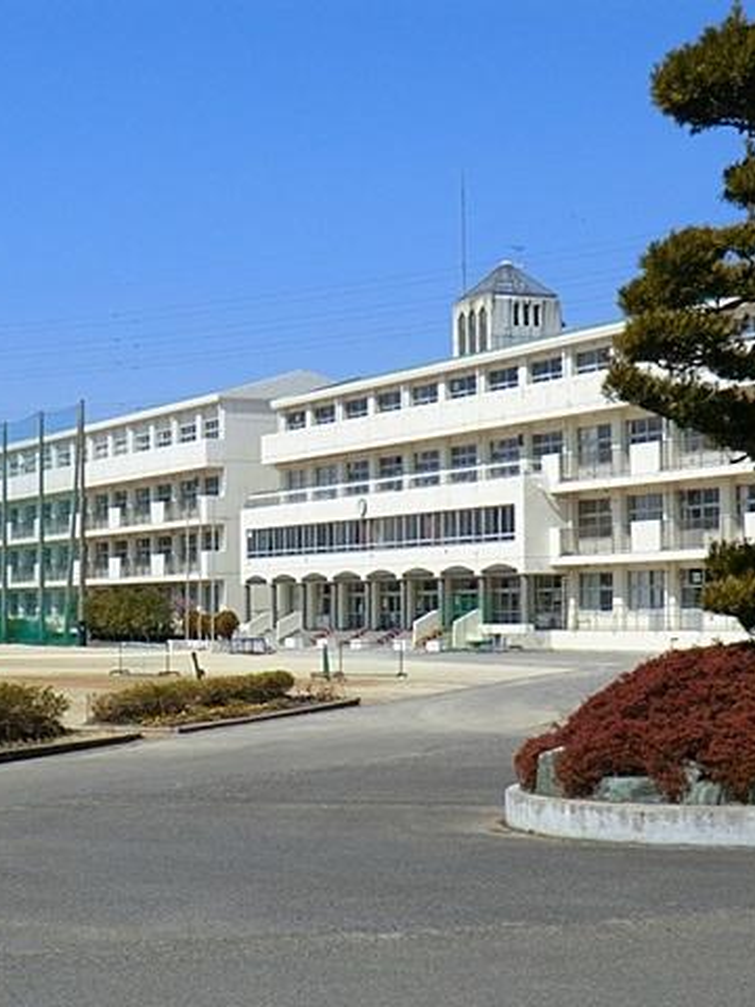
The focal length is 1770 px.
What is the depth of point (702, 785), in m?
12.352
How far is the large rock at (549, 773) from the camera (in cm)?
1334.4
